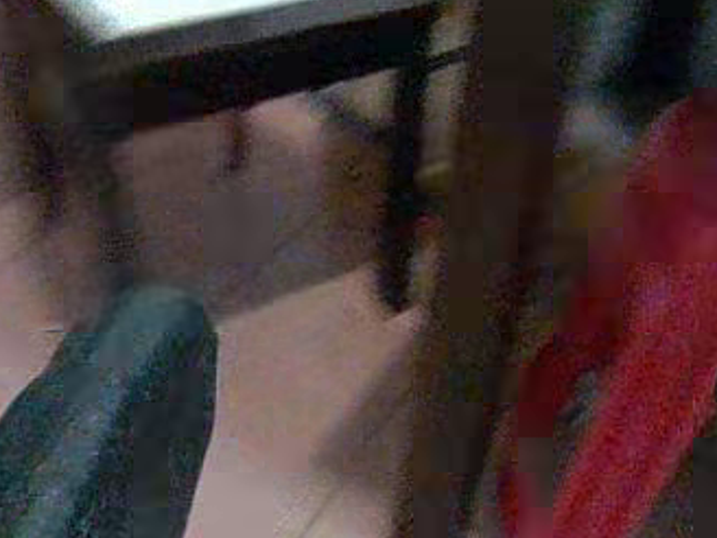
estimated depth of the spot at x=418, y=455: 770 mm
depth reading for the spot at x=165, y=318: 90 mm
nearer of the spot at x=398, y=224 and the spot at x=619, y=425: the spot at x=619, y=425
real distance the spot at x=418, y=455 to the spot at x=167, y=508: 701 mm
